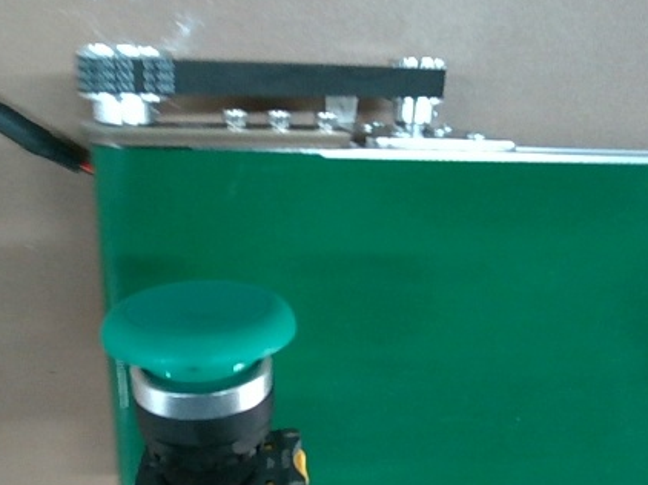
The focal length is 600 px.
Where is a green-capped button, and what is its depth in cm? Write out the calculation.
Pixel: (188, 332)
Edge pixels: (102, 332), (294, 332)
Size in the image = 294 - 102 = 192 px
Actual size ~ 4.1 cm
Distance = focal length * actual size / size in the image = 600 * 4.1 / 192 = 12.8 cm
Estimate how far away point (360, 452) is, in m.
0.225
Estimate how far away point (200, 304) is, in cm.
13.6
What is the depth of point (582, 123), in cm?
25.6
